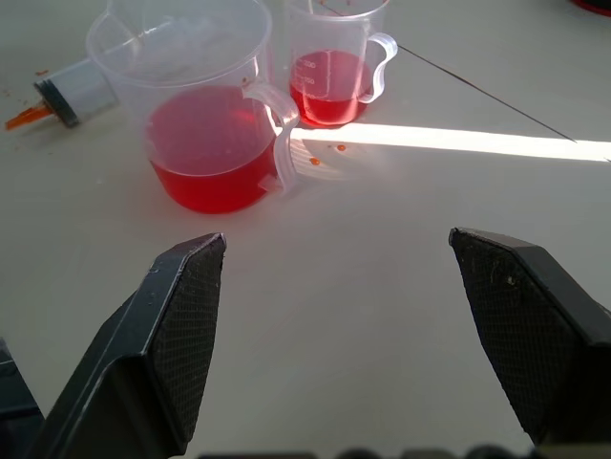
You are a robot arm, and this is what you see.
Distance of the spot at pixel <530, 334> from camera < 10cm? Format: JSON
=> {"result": true}
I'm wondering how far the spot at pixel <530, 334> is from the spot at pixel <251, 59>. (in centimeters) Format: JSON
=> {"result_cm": 17.7}
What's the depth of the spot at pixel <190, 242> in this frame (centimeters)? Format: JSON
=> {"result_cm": 9.2}
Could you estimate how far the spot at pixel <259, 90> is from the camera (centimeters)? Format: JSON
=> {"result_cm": 20.5}
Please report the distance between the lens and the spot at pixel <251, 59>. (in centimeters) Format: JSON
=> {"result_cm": 19.2}
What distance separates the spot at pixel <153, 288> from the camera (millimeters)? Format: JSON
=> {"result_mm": 67}
